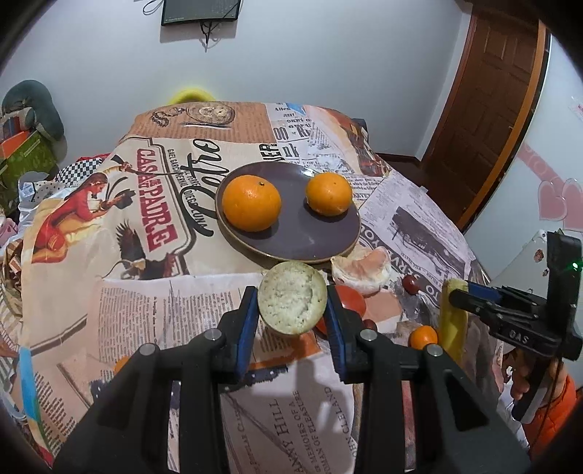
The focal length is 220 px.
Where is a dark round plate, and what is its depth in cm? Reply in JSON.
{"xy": [304, 236], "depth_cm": 27.8}
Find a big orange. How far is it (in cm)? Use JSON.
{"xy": [251, 201], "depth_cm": 22.5}
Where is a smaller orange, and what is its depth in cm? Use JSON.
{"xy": [423, 336], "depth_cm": 19.3}
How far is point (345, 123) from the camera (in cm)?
58.6
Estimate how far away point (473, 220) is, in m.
1.034
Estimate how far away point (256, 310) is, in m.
0.103
